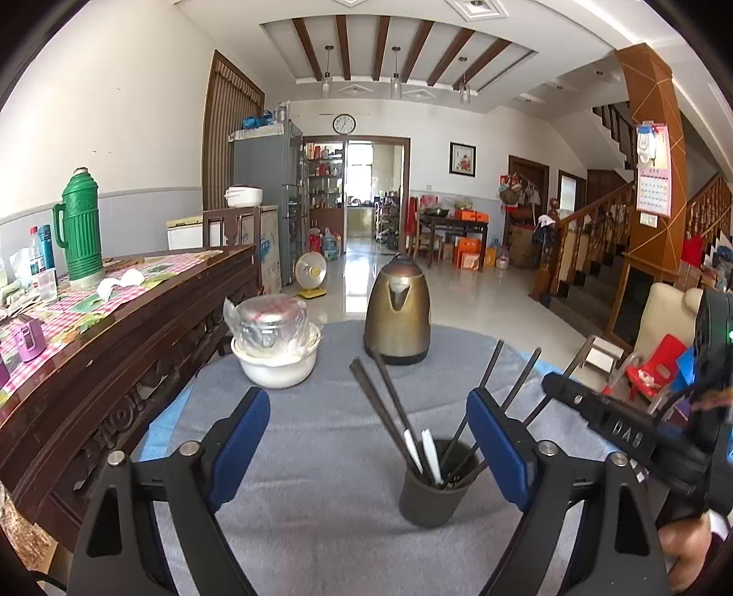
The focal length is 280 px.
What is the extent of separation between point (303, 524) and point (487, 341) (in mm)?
624

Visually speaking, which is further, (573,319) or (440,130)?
(440,130)

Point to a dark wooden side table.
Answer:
(114, 330)

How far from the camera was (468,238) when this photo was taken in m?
3.99

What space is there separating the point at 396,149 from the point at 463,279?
2.45m

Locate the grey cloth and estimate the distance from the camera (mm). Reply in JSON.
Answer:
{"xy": [320, 458], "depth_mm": 364}

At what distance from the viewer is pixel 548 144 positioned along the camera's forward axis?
3575 millimetres

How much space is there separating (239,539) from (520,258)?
4912 mm

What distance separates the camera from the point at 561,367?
1586 mm

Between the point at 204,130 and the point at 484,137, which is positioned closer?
the point at 204,130

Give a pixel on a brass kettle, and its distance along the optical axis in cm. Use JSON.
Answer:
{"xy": [397, 314], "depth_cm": 56.1}

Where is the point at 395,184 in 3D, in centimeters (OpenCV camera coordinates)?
(48.6, -215.9, 432.8)

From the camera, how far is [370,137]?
3.76m

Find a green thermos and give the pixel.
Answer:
(81,229)

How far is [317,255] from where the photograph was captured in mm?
2539

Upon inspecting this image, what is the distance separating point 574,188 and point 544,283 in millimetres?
2993

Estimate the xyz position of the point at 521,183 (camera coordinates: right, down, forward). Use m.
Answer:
(2.694, -2.273, 3.964)

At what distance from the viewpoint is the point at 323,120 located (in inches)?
142.00

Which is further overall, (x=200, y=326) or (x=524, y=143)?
(x=524, y=143)

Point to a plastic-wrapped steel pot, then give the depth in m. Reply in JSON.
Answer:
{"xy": [274, 348], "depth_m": 0.460}

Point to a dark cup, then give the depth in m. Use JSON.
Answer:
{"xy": [430, 497], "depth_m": 0.231}

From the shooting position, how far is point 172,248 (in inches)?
56.34

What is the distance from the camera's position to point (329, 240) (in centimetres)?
404.9
